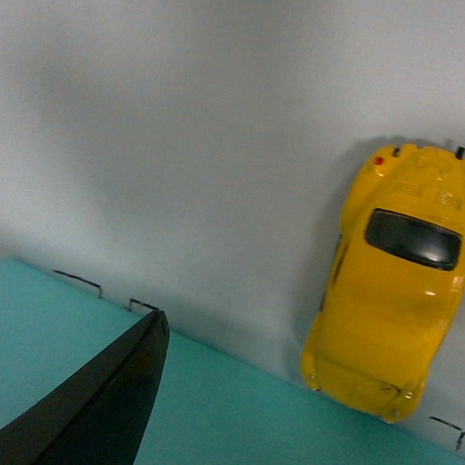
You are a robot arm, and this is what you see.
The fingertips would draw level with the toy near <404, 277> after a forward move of 1.0 cm.
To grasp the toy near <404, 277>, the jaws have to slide right.
